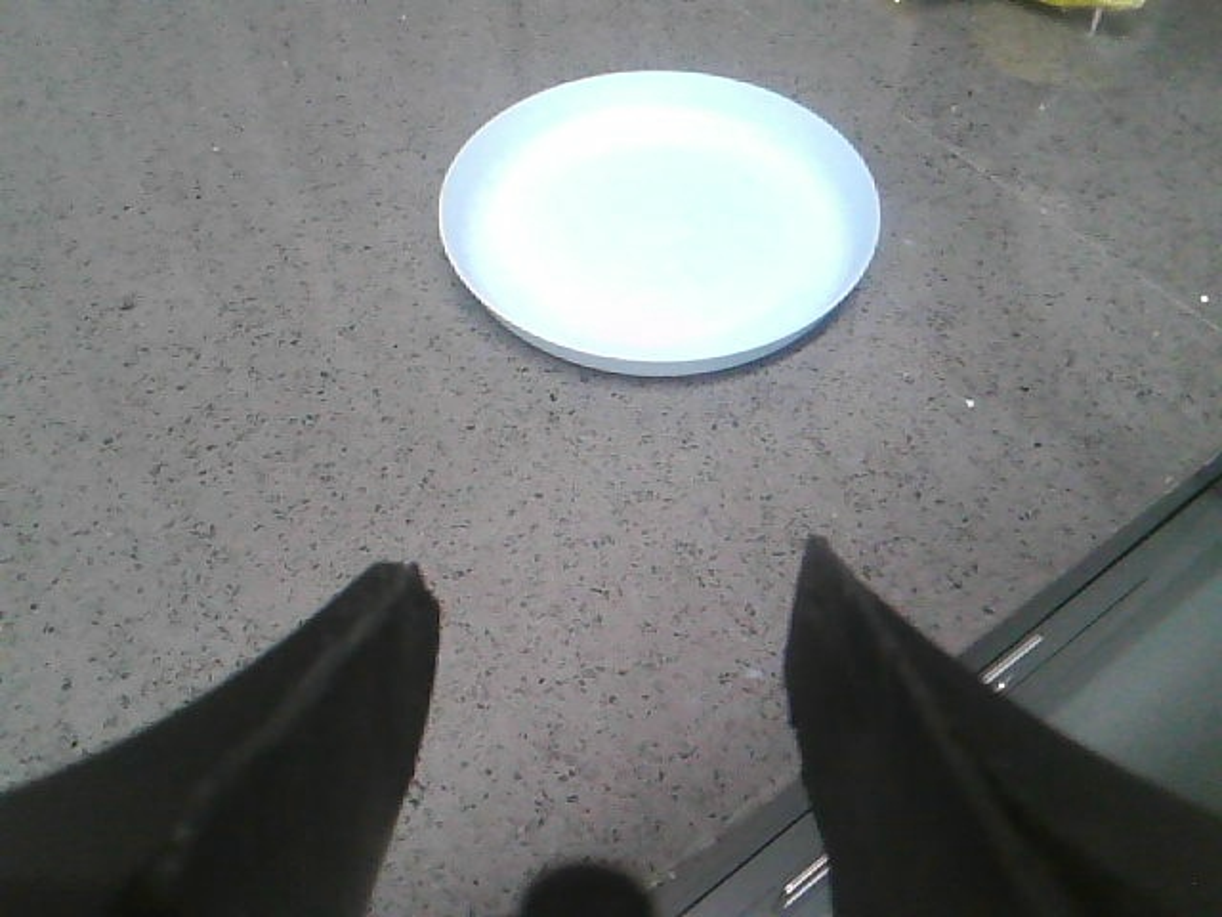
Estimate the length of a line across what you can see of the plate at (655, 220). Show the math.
True size ~ 17.9 cm
Edges: (440, 223), (879, 223)
Size in the image = 879 - 440 = 439 px
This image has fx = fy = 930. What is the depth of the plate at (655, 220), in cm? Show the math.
Distance = focal length * true size / size in the image = 930 * 17.9 / 439 = 37.9 cm
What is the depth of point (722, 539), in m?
0.313
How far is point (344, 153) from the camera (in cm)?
44.7
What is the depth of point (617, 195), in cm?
41.6
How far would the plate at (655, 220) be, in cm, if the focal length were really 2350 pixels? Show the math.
Distance = focal length * true size / size in the image = 2350 * 17.9 / 439 = 95.8 cm
